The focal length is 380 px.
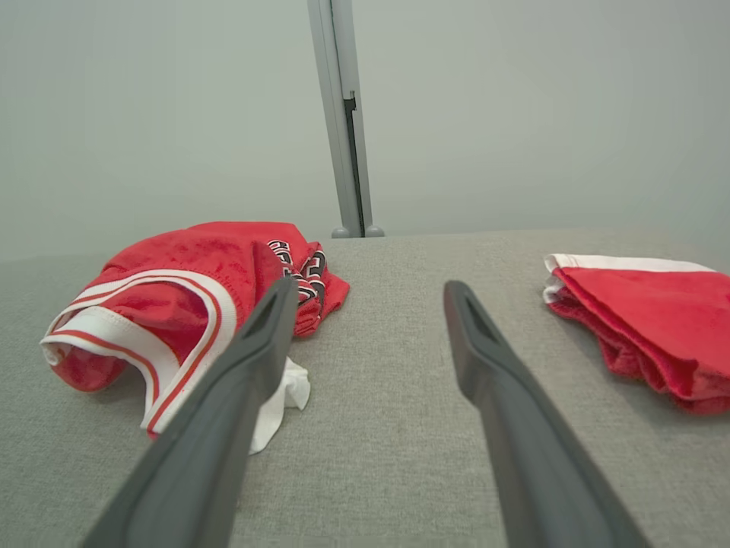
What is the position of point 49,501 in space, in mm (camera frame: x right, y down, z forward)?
(-185, 133, 213)

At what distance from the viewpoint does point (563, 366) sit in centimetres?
25.3

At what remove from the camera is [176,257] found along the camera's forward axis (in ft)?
0.806

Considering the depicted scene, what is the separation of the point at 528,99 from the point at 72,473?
0.711 m

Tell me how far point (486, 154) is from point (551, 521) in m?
0.678

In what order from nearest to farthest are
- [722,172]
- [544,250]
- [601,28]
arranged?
[544,250], [601,28], [722,172]

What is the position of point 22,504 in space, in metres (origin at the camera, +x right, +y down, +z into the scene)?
(-0.202, 0.136, 0.213)

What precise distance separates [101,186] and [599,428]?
954 millimetres

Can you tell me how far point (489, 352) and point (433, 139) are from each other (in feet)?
2.083

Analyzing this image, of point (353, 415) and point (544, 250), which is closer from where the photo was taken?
point (353, 415)

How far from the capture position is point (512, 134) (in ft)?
2.064

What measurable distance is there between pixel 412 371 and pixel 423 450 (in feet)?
0.192

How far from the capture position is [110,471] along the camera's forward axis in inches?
8.81

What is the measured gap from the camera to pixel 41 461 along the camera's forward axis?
23.5cm

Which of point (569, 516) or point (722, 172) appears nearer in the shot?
point (569, 516)

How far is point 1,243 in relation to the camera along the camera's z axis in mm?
924

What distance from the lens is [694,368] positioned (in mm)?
185

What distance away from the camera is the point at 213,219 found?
0.801m

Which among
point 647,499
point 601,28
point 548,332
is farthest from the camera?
point 601,28

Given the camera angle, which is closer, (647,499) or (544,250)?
(647,499)

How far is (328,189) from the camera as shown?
2.406ft

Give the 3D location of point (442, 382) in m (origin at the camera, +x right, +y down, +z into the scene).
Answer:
(0.053, 0.073, 0.251)

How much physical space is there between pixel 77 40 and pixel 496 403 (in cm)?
89.8
